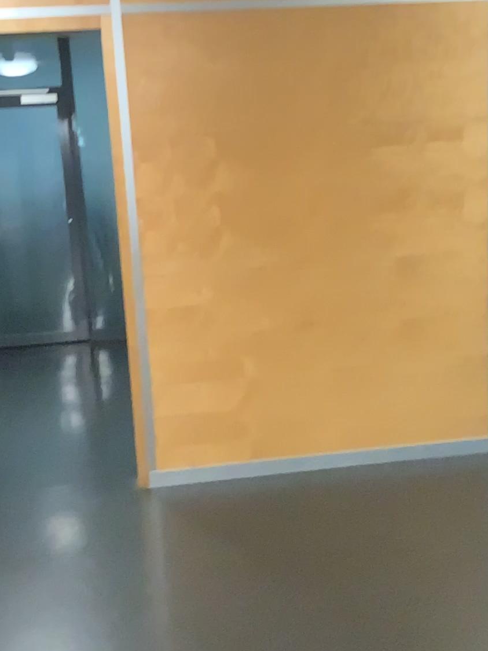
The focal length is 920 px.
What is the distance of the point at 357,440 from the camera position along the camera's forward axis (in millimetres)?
4317

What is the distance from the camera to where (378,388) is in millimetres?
4281

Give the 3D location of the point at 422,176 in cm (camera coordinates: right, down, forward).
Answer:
(80, -67, 414)

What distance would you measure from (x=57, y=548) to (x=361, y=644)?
1.31m

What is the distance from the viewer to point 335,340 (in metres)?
4.21

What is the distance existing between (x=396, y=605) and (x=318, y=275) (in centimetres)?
163

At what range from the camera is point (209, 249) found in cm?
404

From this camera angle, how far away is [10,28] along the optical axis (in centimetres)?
370

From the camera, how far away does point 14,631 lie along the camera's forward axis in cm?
291

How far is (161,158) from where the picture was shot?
393 centimetres

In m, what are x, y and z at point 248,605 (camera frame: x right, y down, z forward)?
(0.02, 0.93, 3.03)

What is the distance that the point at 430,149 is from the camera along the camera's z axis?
13.5ft

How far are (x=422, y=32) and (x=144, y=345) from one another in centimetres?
183

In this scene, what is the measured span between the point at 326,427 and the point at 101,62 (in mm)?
1906

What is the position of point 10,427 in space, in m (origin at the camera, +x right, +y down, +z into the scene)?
(-1.25, 0.55, 4.89)

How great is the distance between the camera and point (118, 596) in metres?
3.13

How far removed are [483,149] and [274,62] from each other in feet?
3.36
